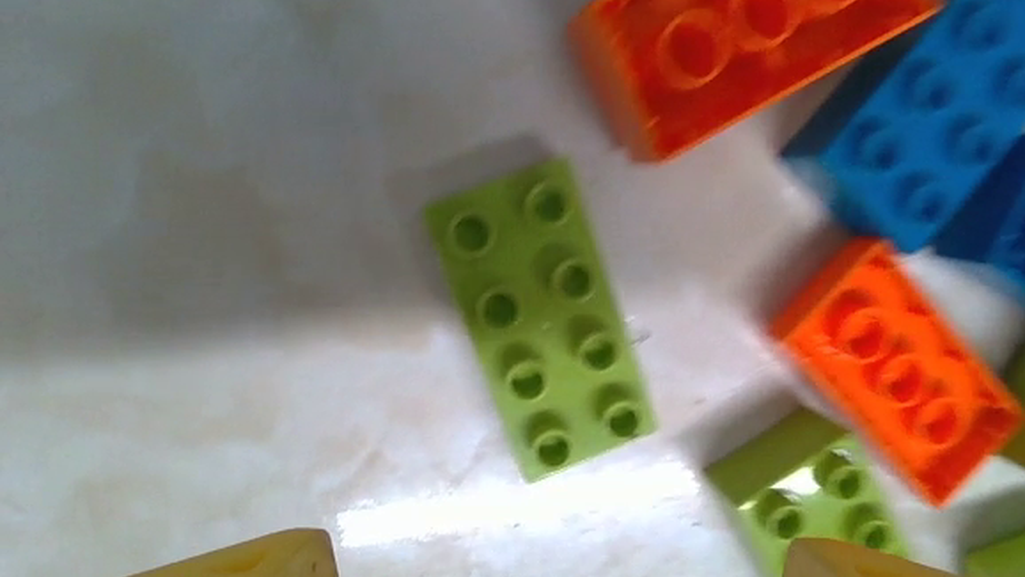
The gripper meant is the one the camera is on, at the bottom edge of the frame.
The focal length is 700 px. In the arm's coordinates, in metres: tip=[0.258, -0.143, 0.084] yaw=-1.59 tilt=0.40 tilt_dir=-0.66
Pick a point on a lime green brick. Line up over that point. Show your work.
Lime green brick: pixel (538, 325)
Spot straight below the gripper: (489, 425)
Error right in the image ≈ 0.009 m
Error up in the image ≈ 0.024 m
Image right, in the arm's axes = (cos(yaw), sin(yaw)) = (cos(-1.59), sin(-1.59)) = (-0.019, -1.000)
Image up, in the arm's axes = (-sin(yaw), cos(yaw)) = (1.000, -0.019)
Move = error right × image right + error up × image up = 0.009 × (-0.019, -1.000) + 0.024 × (1.000, -0.019) = (0.024, -0.009) m
Goal = tip + move = (0.258, -0.143) + (0.024, -0.009) = (0.282, -0.152) m
Length of the move = √(0.024² + (-0.009)²) = 0.026 m
Lined up to begin with (within 0.02 m)? 0.026 ≥ 0.02, so no
